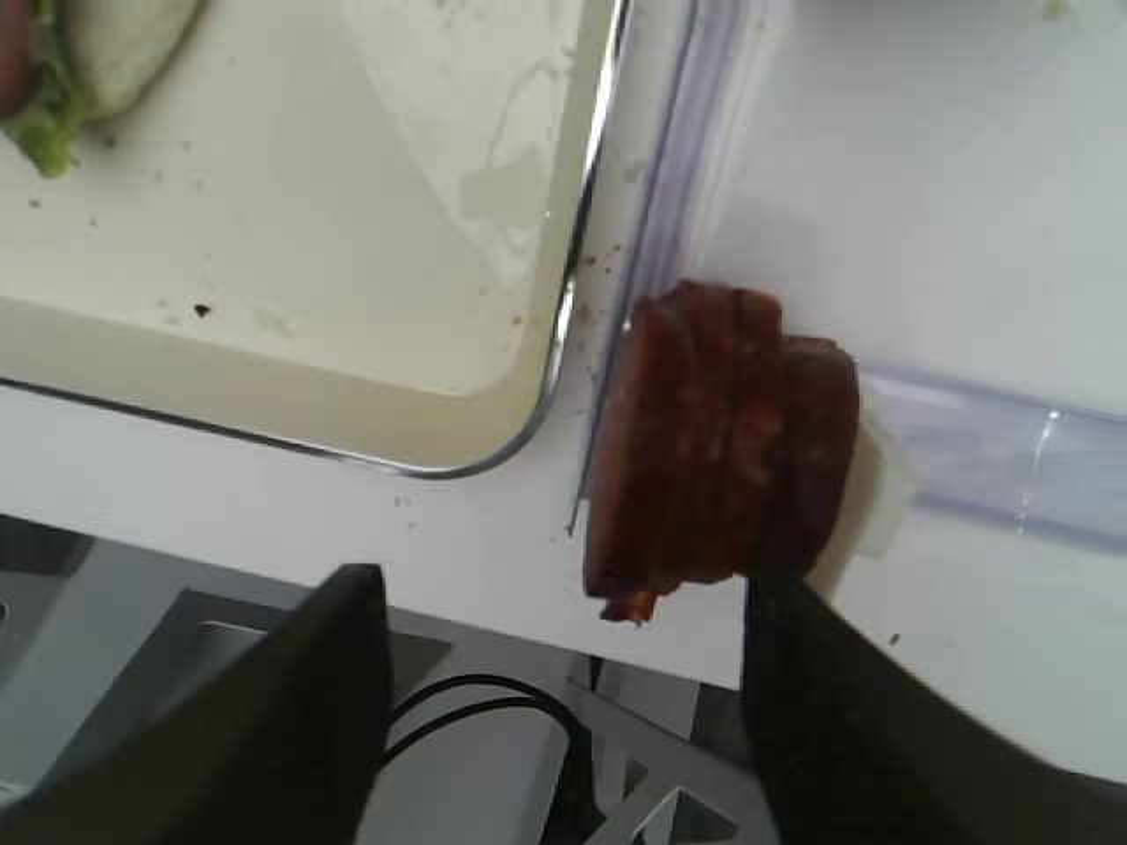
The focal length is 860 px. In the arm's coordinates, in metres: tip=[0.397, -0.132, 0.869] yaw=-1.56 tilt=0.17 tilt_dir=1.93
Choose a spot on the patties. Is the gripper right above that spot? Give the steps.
Patties: pixel (722, 451)
Where the gripper would land: (598, 501)
Offset right in the image ≈ 0.021 m
Offset up in the image ≈ 0.010 m
Image right, in the arm's axes = (cos(yaw), sin(yaw)) = (cos(-1.56), sin(-1.56)) = (0.011, -1.000)
Image up, in the arm's axes = (-sin(yaw), cos(yaw)) = (1.000, 0.011)
Move = offset right × image right + offset up × image up = 0.021 × (0.011, -1.000) + 0.010 × (1.000, 0.011) = (0.010, -0.021) m
Target = tip + move = (0.397, -0.132) + (0.010, -0.021) = (0.407, -0.153) m
Length of the move = √(0.010² + (-0.021)²) = 0.023 m
Lined up (within 0.02 m)? 0.023 ≥ 0.02, so no
